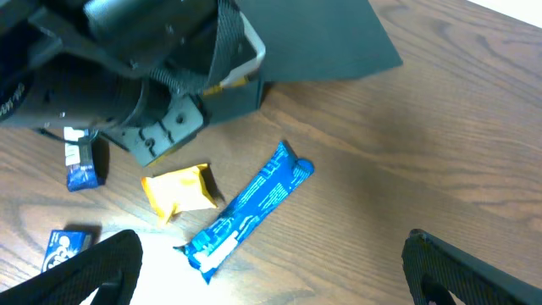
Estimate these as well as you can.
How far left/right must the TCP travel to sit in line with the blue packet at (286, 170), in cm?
Right 2.0 centimeters
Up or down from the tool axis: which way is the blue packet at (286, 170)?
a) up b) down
b) down
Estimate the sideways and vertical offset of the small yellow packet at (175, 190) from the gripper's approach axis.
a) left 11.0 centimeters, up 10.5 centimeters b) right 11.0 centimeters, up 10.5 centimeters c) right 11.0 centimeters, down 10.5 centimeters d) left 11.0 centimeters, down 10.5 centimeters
d) left 11.0 centimeters, down 10.5 centimeters
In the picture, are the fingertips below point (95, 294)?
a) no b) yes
a) no
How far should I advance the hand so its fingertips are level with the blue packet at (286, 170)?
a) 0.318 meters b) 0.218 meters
b) 0.218 meters
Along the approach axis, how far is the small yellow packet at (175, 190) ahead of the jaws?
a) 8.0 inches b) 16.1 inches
a) 8.0 inches
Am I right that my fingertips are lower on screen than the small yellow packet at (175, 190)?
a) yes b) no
a) yes
